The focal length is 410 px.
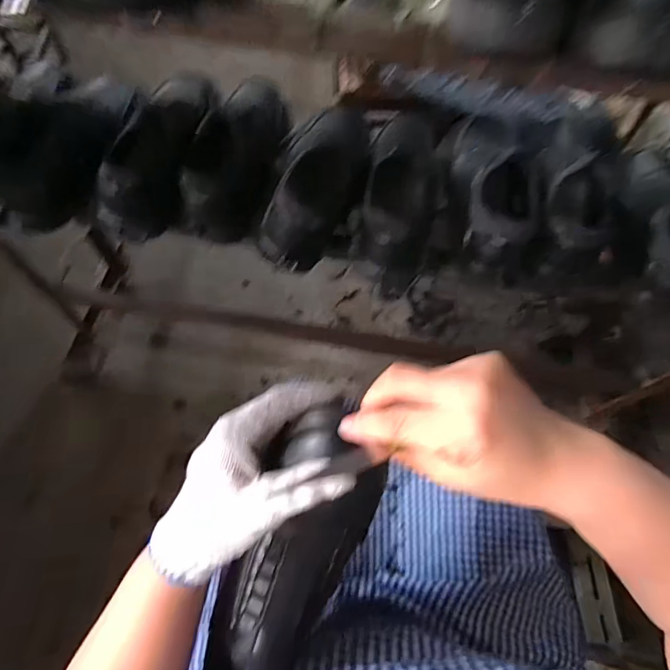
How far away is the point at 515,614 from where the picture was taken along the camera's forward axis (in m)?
0.457

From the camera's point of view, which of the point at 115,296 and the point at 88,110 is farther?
the point at 115,296

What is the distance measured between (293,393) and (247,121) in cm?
41.6

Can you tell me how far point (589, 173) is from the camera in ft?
2.005

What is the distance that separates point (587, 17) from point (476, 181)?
0.234 metres

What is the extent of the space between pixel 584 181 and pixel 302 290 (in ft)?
2.532

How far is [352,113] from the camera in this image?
0.606 m

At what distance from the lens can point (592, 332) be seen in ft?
3.380

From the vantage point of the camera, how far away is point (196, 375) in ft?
3.744

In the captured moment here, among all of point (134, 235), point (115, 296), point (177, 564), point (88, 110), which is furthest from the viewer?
point (115, 296)

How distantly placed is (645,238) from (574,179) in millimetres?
157

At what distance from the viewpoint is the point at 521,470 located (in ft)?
0.735

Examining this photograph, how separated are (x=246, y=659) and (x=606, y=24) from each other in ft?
1.678

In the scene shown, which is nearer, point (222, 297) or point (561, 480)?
point (561, 480)

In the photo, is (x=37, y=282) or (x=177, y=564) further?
(x=37, y=282)

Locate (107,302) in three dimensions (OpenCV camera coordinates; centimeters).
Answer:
(-59.1, -8.5, 107.3)

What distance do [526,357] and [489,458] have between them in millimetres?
1119

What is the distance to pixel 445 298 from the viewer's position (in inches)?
48.00

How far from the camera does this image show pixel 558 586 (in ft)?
1.543

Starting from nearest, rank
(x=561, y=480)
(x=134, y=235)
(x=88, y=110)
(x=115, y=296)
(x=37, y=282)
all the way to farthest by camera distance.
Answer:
(x=561, y=480), (x=134, y=235), (x=88, y=110), (x=37, y=282), (x=115, y=296)

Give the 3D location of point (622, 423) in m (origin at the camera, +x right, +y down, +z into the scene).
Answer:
(0.757, 0.233, 1.086)

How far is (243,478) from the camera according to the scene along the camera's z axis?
0.266 meters

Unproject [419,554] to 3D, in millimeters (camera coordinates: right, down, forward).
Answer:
(106, 274, 514)
